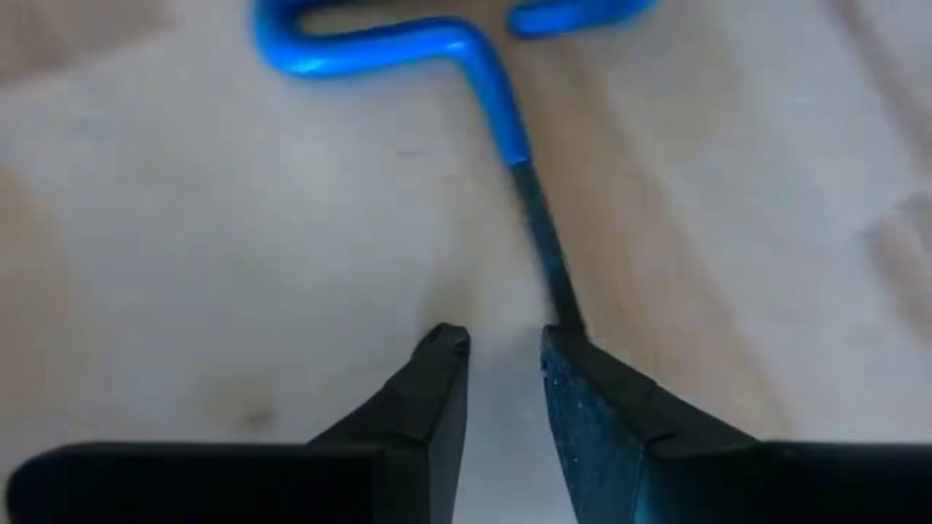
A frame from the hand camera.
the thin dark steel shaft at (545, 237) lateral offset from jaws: 0.7 centimeters right
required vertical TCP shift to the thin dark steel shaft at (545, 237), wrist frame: 2.6 centimeters up
